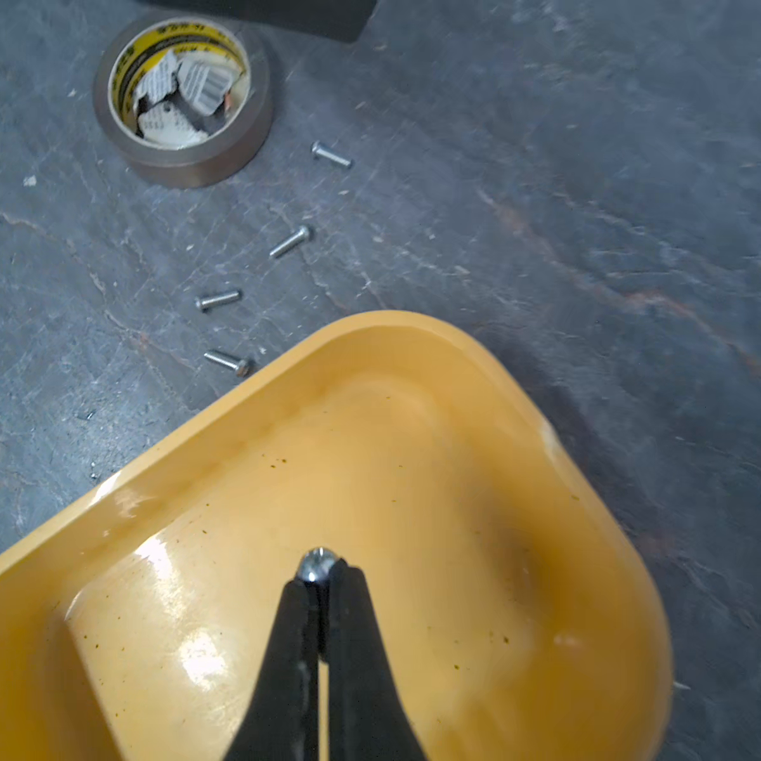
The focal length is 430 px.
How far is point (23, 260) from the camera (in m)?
0.244
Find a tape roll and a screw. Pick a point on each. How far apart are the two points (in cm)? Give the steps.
Tape roll: pixel (197, 165), depth ≈ 23.0 cm
Screw: pixel (302, 233), depth ≈ 23.3 cm
Offset across the image ≈ 6.6 cm
Depth offset = 23.3 - 23.0 = 0.3 cm
Total distance = √(offset across the image² + depth offset²) = √(6.6² + 0.3²) = 6.6 cm
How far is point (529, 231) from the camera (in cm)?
23.3
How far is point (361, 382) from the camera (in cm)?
21.5
